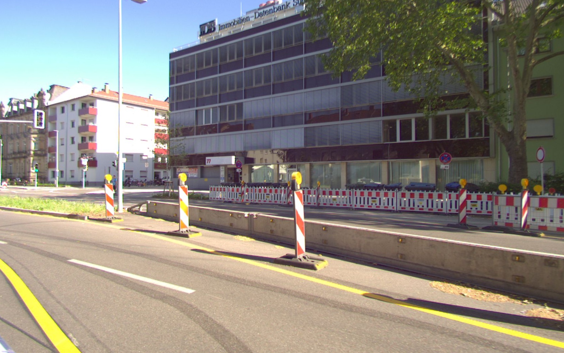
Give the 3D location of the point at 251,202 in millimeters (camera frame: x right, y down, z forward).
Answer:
(-1960, 1604, 21822)

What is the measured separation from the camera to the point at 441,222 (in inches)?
488

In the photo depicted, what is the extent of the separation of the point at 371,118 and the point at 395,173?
4.93m

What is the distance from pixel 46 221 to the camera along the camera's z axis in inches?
441

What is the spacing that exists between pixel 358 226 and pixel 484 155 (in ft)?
63.2

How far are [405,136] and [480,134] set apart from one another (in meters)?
6.10

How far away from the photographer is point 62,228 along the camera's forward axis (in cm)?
956

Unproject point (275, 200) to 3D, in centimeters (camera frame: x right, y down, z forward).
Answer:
(-43, 139, 2079)

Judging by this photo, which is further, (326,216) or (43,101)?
(43,101)

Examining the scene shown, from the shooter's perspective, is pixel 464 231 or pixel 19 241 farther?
pixel 464 231

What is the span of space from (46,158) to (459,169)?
65.5 metres

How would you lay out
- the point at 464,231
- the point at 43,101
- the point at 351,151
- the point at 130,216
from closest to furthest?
the point at 464,231 < the point at 130,216 < the point at 351,151 < the point at 43,101

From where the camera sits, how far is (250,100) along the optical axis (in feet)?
116

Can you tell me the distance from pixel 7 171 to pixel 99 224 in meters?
79.4

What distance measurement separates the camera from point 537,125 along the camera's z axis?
2378 cm

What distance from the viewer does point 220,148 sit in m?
37.4

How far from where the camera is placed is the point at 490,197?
617 inches

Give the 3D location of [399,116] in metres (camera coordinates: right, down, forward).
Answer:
(9.30, -4.63, 27.63)

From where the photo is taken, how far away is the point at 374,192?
58.2 ft

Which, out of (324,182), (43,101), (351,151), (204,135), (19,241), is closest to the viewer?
(19,241)

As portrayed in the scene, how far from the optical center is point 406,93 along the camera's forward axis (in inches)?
1080

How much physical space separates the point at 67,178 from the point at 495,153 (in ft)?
196

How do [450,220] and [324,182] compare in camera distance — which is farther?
[324,182]
